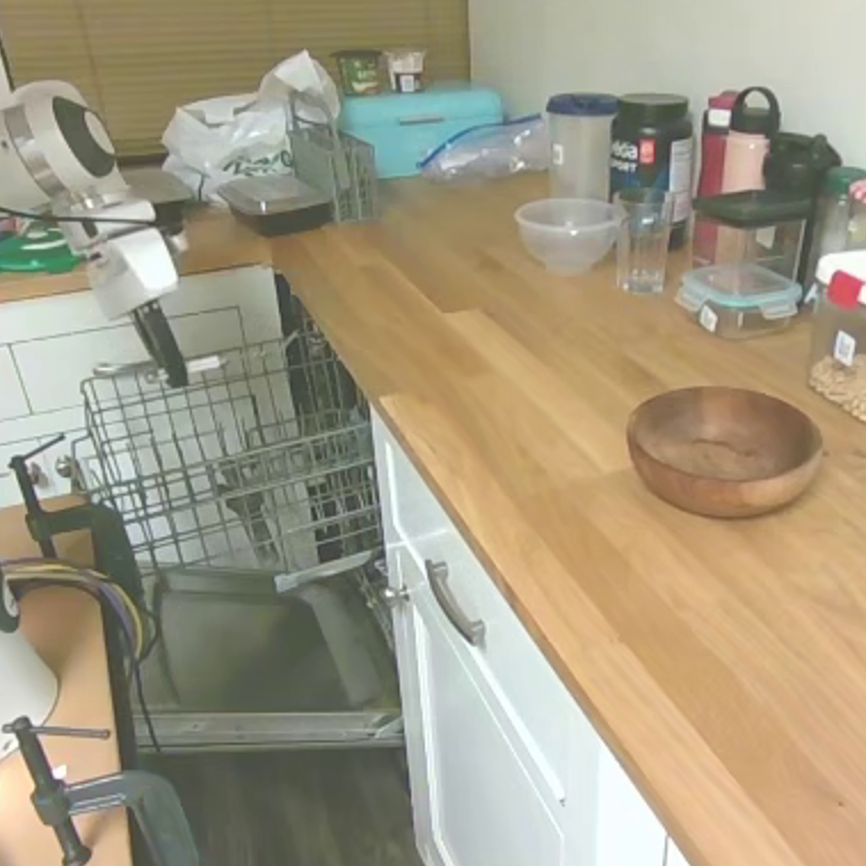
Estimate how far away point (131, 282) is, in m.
0.98
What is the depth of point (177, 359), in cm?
105.2
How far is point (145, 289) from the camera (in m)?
0.96
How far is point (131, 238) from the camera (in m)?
0.95
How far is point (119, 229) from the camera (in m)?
0.95
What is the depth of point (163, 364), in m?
1.05
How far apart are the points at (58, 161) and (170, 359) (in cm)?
25.0
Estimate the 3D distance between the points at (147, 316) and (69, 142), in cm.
21.0
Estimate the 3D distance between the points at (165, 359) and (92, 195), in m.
0.20
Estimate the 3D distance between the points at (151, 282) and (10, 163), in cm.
16.8
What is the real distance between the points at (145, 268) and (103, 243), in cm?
5.7
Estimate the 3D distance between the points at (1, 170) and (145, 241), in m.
0.14
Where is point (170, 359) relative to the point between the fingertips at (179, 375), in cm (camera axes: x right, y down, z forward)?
-0.4, -1.8, -1.8
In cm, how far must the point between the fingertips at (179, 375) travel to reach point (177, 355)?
2.7
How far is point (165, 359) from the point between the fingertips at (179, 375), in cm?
2.8
